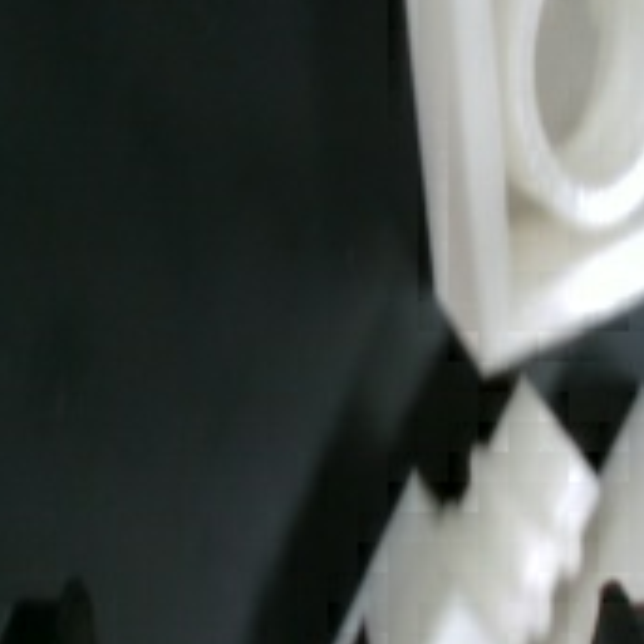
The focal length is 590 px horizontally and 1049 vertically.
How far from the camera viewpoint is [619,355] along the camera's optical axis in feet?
0.472

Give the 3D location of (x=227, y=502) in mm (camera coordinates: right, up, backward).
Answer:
(-22, -24, -138)

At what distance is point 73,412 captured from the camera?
0.428 ft

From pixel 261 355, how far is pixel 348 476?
0.087 ft

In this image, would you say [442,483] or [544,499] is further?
[442,483]

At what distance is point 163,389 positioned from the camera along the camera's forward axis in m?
0.132

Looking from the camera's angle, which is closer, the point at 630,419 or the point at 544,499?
the point at 544,499

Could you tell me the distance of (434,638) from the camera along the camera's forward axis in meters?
0.117

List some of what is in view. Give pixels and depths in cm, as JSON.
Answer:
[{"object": "white tagged leg", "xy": [510, 570], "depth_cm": 12.3}]

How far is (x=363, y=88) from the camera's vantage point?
128mm

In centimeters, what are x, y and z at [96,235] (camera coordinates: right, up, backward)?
(-4.8, 1.0, -12.5)

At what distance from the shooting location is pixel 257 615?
0.470ft

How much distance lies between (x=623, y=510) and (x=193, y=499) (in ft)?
0.319

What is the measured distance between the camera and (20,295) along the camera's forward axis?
125mm

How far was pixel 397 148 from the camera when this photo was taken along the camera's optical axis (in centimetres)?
13.1

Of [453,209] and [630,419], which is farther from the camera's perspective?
[630,419]

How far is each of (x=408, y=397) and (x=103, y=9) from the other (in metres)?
0.081

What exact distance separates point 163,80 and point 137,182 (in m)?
0.013
